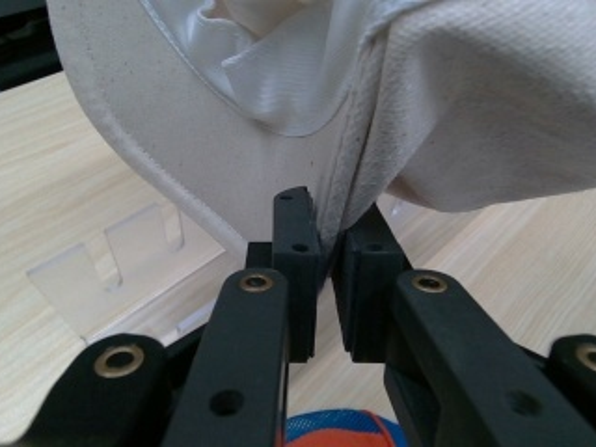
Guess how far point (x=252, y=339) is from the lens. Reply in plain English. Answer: In this image, the depth of point (x=252, y=339) is roughly 6.2 centimeters.
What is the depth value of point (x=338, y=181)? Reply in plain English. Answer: Relative to the camera, point (x=338, y=181) sits at a depth of 8.9 centimeters.
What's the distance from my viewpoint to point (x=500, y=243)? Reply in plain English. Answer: Point (x=500, y=243) sits 27.9 centimeters from the camera.
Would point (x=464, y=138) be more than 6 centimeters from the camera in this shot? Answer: yes
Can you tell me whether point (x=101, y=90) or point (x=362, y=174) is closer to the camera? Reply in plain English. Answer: In this photo, of point (x=101, y=90) and point (x=362, y=174), the one closer to the camera is point (x=362, y=174).
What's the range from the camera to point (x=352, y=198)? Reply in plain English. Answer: The camera is separated from point (x=352, y=198) by 9.2 centimeters.
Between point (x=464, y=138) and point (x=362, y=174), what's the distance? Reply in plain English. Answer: The distance from point (x=464, y=138) to point (x=362, y=174) is 3.0 centimeters.
